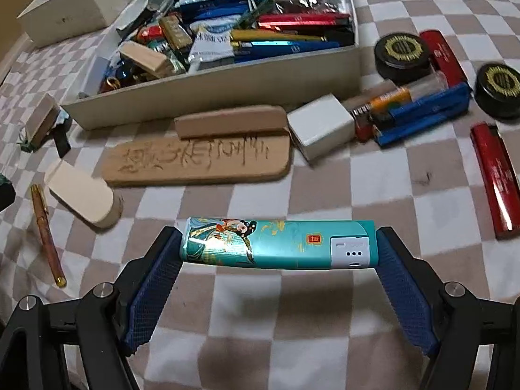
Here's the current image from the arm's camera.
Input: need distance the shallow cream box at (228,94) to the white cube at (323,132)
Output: About 8.5 cm apart.
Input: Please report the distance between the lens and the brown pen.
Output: Roughly 20.1 cm.
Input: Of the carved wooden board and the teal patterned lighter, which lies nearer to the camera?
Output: The nearer one is the teal patterned lighter.
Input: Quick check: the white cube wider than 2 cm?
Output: yes
